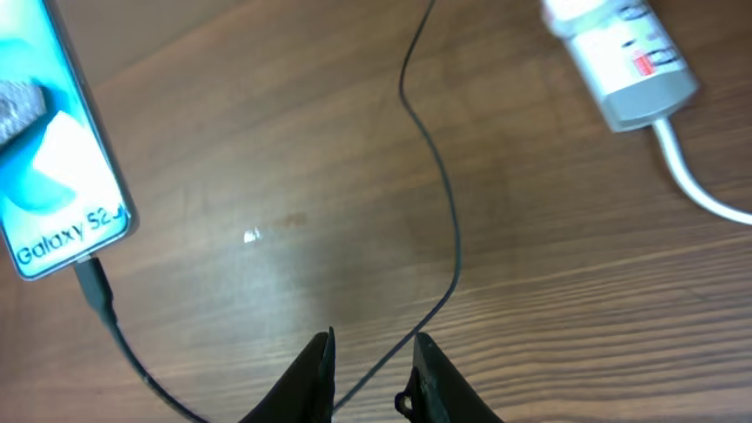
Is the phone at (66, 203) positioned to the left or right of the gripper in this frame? To line up with the phone at (66, 203), the gripper must shift left.
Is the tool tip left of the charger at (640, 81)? yes
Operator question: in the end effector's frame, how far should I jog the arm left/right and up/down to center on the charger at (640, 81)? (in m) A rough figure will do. The in-plane displacement from the gripper axis to the charger at (640, 81) amounts to 0.23 metres to the right and 0.04 metres up.
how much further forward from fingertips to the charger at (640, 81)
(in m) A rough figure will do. Along where the gripper points, the separation between its tips and the charger at (640, 81) is 0.28 metres.
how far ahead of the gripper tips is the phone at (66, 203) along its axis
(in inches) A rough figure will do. Measured along the approach axis, the fingertips are short of the phone at (66, 203) by 4 inches.
